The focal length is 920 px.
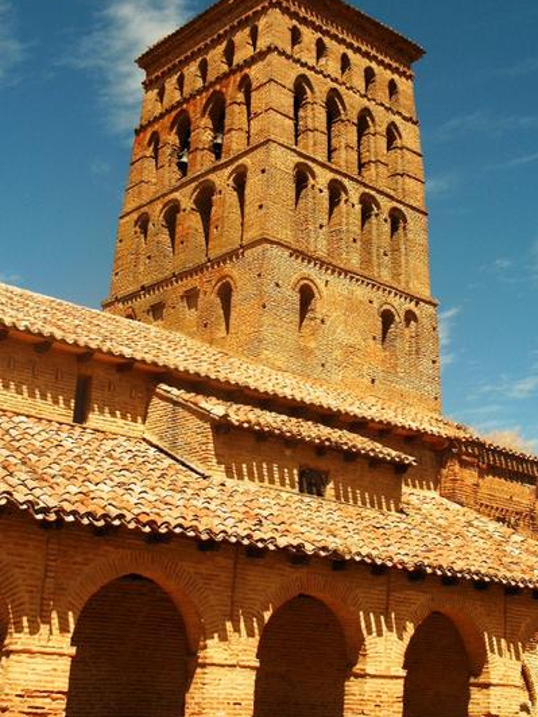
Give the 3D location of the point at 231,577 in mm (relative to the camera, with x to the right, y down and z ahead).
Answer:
(-523, 3036, 12715)

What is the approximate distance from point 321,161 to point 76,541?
16.9 metres

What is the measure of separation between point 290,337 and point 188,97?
393 inches

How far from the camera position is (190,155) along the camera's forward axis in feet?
90.8

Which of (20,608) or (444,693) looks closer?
(20,608)

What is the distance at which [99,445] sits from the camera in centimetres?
1444

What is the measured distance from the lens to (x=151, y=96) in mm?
30570

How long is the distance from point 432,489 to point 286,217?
8196 millimetres

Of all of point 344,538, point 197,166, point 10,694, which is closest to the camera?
point 10,694

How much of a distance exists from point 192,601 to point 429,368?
15314 mm

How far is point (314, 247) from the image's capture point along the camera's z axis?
24576 mm

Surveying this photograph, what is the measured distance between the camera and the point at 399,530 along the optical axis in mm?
15642

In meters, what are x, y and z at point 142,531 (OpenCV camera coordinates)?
(-1.57, 2.15, 11.38)

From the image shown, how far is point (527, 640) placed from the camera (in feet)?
52.2

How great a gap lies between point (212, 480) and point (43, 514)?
4.25 meters

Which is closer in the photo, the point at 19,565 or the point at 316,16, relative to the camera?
the point at 19,565

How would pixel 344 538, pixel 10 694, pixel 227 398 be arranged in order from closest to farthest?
pixel 10 694, pixel 344 538, pixel 227 398

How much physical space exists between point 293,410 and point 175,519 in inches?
254

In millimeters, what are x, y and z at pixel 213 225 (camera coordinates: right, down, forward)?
(-1532, -3684, 25438)

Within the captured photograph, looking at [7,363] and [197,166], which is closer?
[7,363]

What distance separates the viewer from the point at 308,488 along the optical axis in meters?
16.5

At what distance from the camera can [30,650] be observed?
10791 millimetres

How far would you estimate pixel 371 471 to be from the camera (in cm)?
1731
